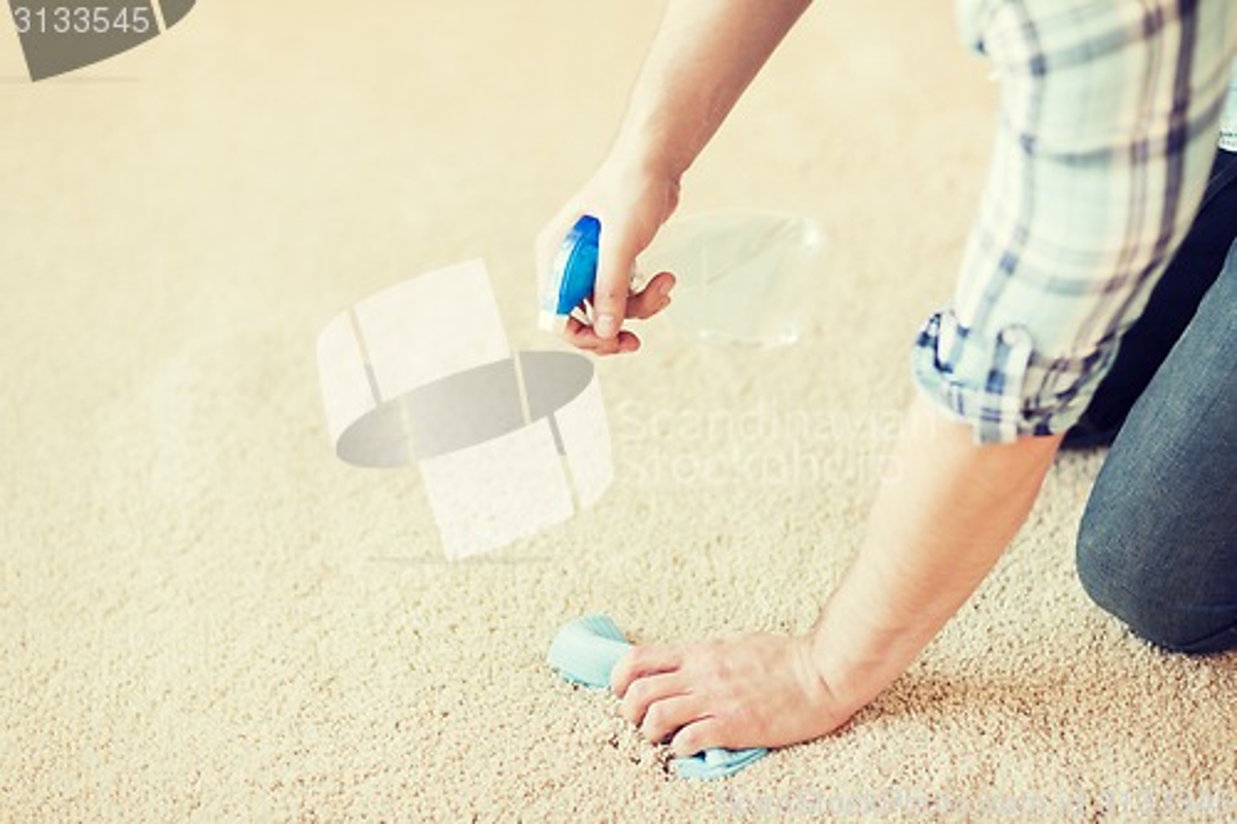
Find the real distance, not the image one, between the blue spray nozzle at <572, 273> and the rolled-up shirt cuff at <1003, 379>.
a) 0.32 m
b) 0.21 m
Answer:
a) 0.32 m
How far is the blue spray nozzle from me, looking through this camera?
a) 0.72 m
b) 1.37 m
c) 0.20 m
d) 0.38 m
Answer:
b) 1.37 m
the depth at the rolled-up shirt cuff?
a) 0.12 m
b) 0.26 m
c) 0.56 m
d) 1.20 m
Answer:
d) 1.20 m
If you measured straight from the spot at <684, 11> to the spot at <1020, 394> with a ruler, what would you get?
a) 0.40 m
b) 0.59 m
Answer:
a) 0.40 m
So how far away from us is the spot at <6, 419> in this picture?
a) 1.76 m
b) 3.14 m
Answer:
a) 1.76 m
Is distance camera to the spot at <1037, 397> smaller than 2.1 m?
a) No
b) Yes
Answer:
b) Yes
